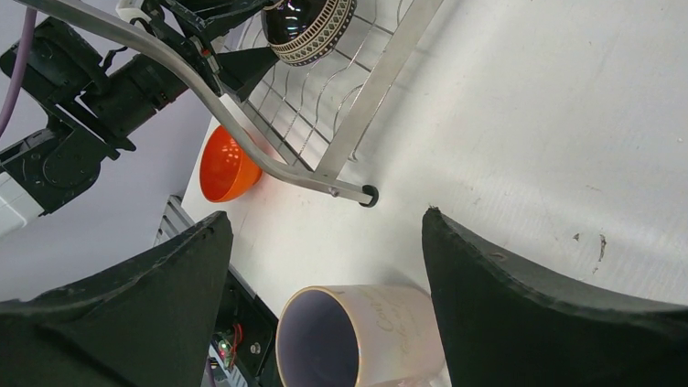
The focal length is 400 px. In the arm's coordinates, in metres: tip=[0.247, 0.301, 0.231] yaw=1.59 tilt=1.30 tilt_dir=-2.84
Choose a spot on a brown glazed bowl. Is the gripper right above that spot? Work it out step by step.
Brown glazed bowl: pixel (307, 14)
Going straight down, the gripper lands at: (532, 255)
Gap right in the picture: about -0.145 m
Gap up in the picture: about 0.241 m
Picture right, in the arm's axes = (cos(yaw), sin(yaw)) = (cos(1.59), sin(1.59)) = (-0.019, 1.000)
Picture up, in the arm's axes = (-sin(yaw), cos(yaw)) = (-1.000, -0.019)
Move = gap right * picture right + gap up * picture up = -0.145 * (-0.019, 1.000) + 0.241 * (-1.000, -0.019) = (-0.238, -0.150) m
Goal = tip + move = (0.247, 0.301) + (-0.238, -0.150) = (0.009, 0.151) m
Distance to move = sqrt((-0.238)^2 + (-0.150)^2) = 0.281 m
Lined up (within 0.02 m)? 0.281 >= 0.02, so no
